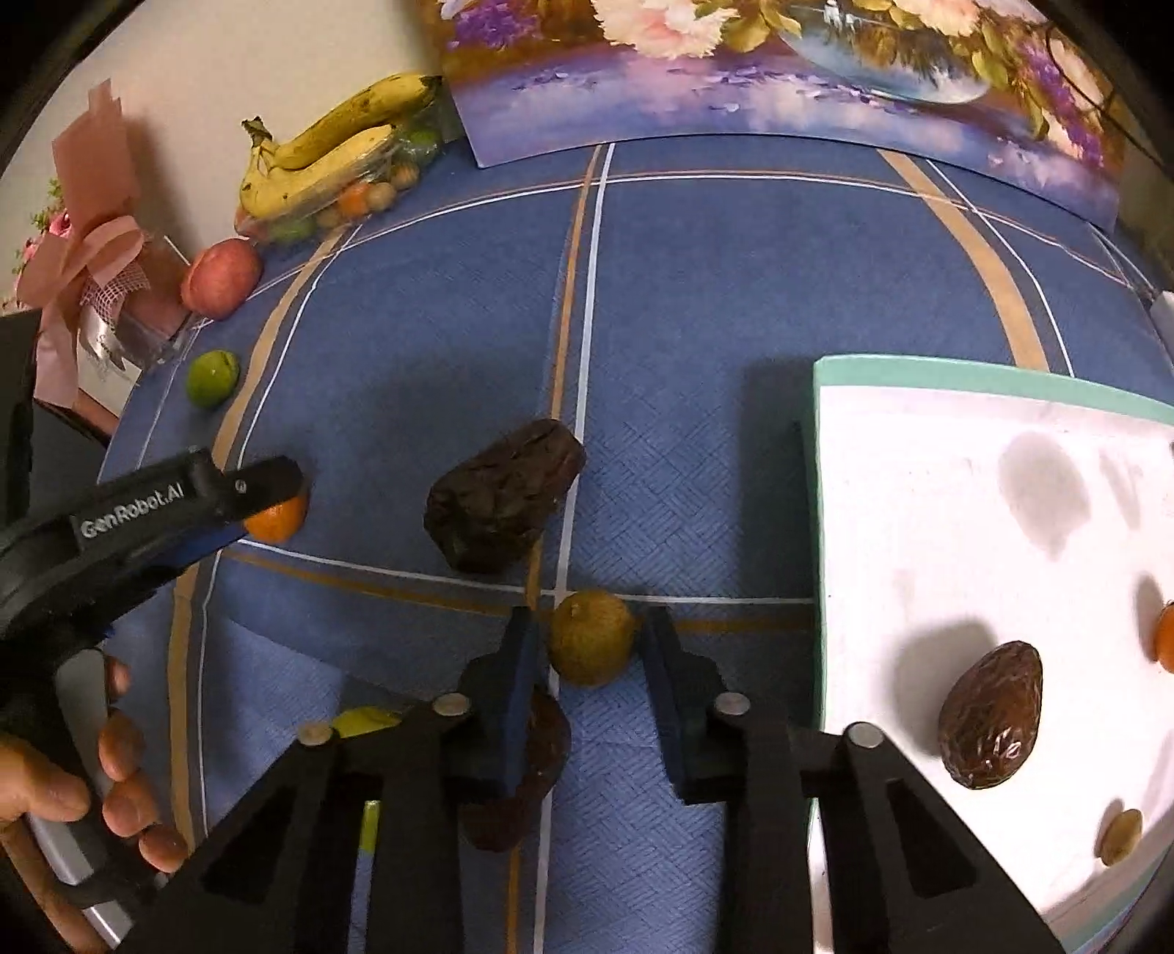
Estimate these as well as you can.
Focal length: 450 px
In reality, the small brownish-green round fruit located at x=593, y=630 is 0.9 inches wide.
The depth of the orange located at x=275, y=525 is 6.3 inches.
